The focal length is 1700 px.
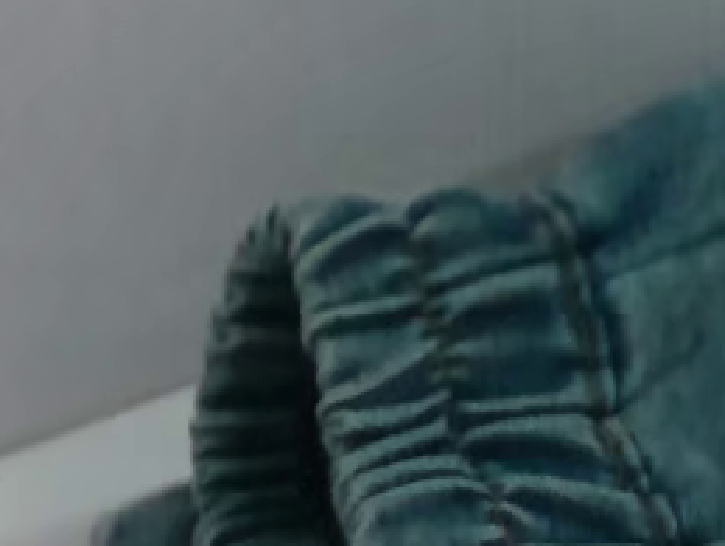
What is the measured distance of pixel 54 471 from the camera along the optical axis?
12.09 inches

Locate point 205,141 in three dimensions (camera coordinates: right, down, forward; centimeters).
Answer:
(-2.7, -2.2, 28.7)

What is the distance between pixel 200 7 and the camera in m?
0.27

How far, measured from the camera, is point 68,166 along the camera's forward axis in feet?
0.91

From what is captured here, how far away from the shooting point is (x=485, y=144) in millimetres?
318

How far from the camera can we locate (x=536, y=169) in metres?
0.33

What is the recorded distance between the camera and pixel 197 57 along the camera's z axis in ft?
0.90

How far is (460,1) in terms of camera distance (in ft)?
0.96

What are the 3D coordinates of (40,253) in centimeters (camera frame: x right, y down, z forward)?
(-5.5, -0.3, 28.6)

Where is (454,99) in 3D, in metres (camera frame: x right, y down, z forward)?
(0.017, -0.031, 0.307)

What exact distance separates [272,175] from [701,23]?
0.288 ft

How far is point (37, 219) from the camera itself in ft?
0.92

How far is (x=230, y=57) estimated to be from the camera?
10.97 inches
